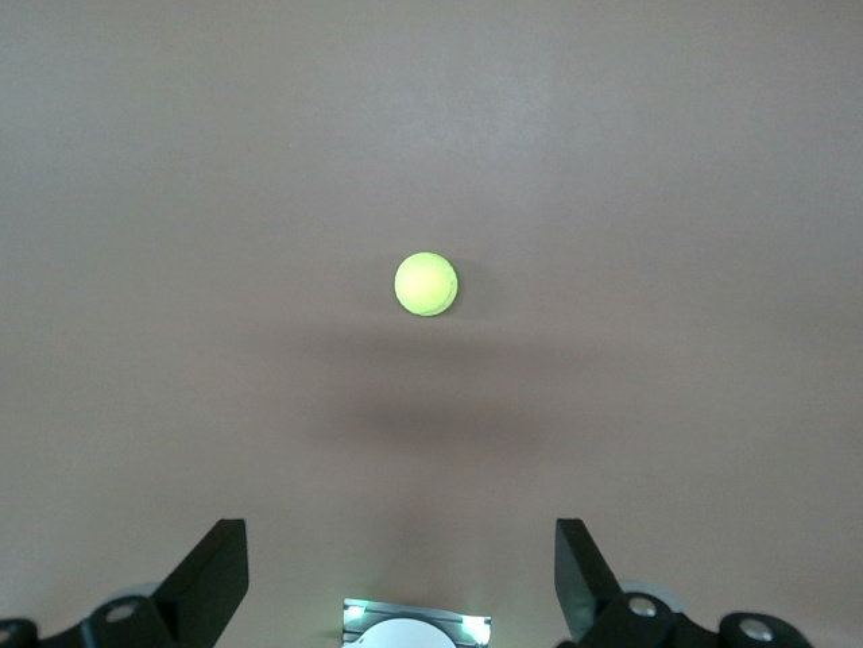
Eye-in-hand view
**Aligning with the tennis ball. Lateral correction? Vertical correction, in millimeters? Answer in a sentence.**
The offset is 2 millimeters right and 75 millimeters up.

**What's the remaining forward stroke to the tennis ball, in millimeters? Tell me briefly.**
Roughly 369 millimeters ahead of the tips.

